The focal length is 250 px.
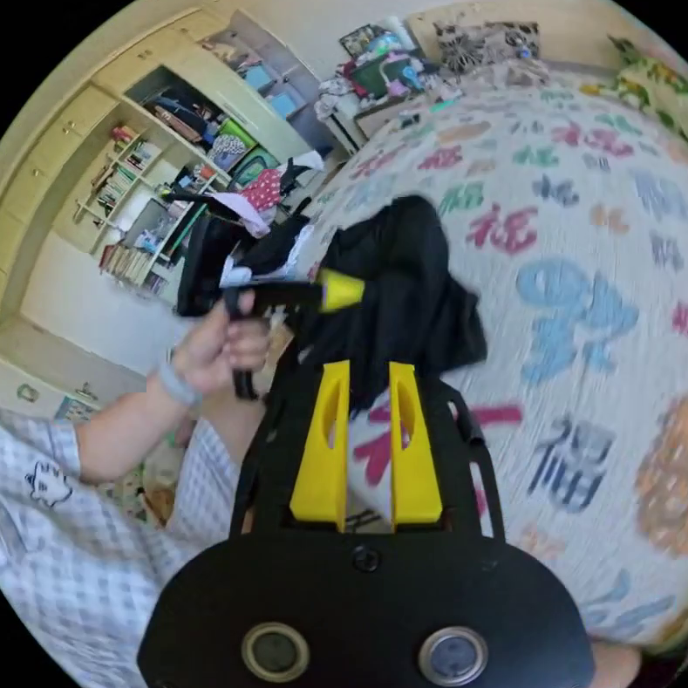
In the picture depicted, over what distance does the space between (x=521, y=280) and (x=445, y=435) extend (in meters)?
0.264

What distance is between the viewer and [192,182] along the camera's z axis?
173.9 centimetres

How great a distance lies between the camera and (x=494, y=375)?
0.722ft

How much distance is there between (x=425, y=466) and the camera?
0.213 feet

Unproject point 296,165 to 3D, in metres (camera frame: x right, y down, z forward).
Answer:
(-0.248, -0.872, 1.027)

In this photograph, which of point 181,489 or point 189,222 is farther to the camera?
point 189,222

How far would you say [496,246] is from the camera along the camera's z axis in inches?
11.07

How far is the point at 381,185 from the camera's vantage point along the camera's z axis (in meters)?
0.566

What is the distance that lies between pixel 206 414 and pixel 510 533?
0.483 metres

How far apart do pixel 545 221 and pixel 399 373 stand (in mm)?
341

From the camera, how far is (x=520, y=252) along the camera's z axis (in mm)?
255

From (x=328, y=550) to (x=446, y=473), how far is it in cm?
4.1

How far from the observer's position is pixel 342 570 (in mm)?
37

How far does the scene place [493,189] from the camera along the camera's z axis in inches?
13.00

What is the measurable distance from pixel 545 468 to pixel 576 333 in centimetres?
13.8

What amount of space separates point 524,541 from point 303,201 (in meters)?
2.495

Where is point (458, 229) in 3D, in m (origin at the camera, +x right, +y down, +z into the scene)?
(0.173, -0.183, 0.338)

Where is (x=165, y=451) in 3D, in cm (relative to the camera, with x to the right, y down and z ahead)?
(-126.4, 69.6, 135.2)

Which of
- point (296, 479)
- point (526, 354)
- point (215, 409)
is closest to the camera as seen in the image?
point (296, 479)

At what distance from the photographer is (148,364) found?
219.0cm

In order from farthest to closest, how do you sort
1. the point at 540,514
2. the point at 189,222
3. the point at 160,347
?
the point at 160,347
the point at 189,222
the point at 540,514

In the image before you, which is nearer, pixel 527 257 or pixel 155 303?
pixel 527 257

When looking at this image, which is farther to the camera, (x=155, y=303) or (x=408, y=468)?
(x=155, y=303)
